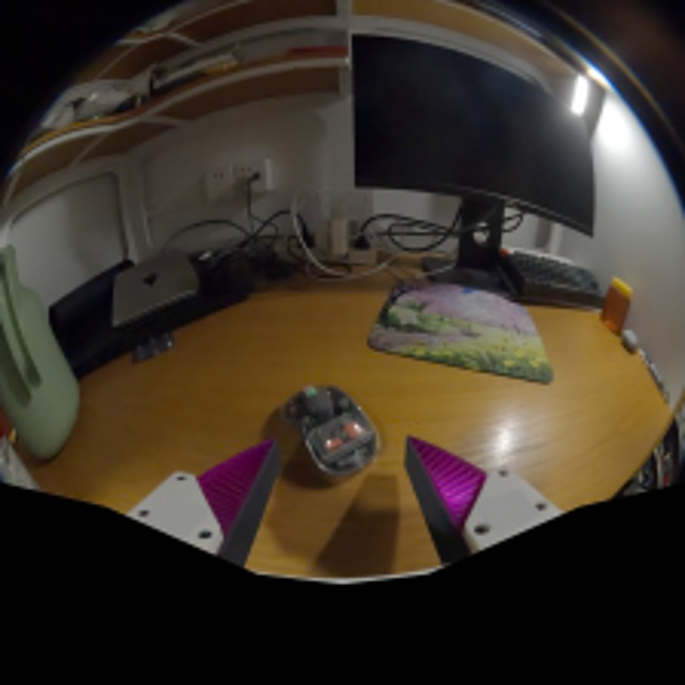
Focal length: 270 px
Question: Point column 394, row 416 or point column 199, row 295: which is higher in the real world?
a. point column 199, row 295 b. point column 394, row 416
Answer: a. point column 199, row 295

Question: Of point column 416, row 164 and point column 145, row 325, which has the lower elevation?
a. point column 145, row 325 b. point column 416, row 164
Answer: a. point column 145, row 325

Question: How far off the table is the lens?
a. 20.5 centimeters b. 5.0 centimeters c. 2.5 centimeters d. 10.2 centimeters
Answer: a. 20.5 centimeters

